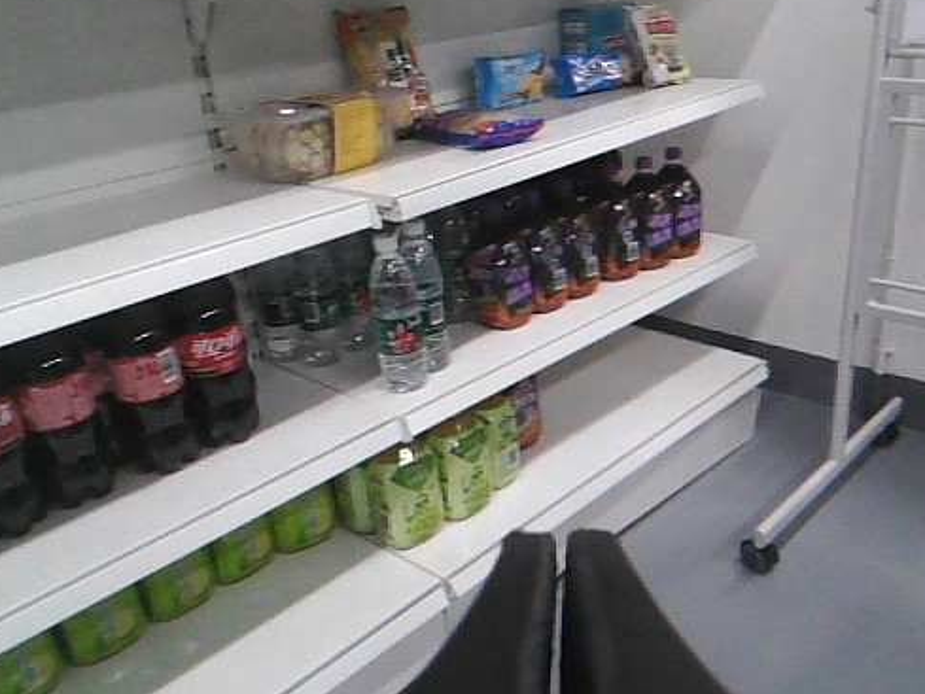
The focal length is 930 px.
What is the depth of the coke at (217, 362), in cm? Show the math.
Physical span ≈ 7.5 cm
Endpoints: (184, 369), (247, 356)
Span in pixels = √((247 - 184)² + (369 - 356)²) = 64 px
Distance = focal length × physical span / span in pixels = 930 × 7.5 / 64 = 109.0 cm
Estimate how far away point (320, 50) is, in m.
1.395
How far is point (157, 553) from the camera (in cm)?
101.6
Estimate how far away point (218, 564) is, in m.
1.308
